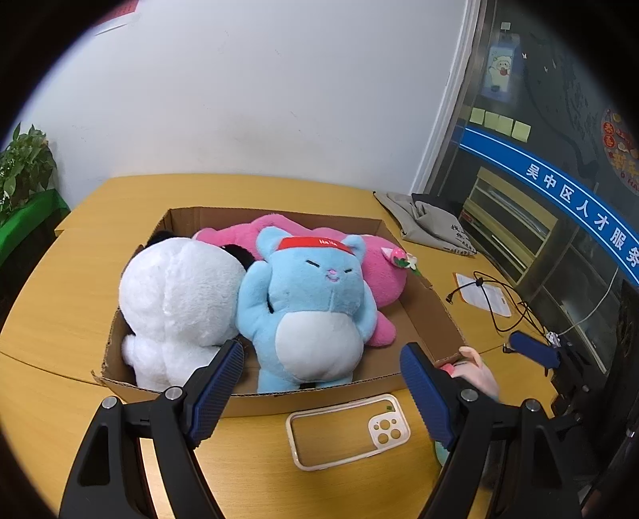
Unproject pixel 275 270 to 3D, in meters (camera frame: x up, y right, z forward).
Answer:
(0.005, -0.047, 0.261)

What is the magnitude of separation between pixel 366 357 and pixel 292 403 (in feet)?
0.49

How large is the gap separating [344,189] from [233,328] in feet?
2.62

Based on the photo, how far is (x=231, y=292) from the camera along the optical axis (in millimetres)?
243

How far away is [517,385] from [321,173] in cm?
92.1

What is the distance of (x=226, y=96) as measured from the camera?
607mm

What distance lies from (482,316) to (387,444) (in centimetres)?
41.3

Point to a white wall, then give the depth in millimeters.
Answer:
[240, 80], 581 millimeters

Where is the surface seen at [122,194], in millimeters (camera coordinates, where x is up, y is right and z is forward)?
(253, -617, 549)

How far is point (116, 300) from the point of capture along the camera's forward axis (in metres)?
0.29

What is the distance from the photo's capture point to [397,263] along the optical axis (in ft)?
1.15

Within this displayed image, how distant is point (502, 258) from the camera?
73.3cm

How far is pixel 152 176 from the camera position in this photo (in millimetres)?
680

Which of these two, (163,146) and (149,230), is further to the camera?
(163,146)

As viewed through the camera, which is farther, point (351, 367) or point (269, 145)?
point (269, 145)

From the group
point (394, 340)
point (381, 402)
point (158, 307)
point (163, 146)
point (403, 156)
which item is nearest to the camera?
point (158, 307)

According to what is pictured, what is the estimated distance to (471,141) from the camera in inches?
30.95

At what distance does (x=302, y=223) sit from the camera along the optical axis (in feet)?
1.53
